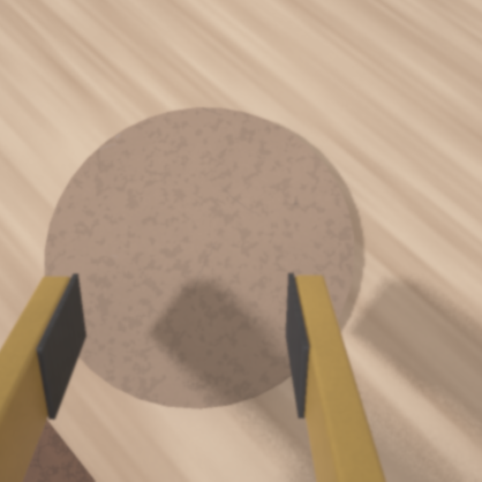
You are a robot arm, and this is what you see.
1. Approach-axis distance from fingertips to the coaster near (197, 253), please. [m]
0.030 m
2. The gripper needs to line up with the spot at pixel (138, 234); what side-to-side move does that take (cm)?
1.6 cm to the left
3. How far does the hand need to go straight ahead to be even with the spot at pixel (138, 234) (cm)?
3.5 cm
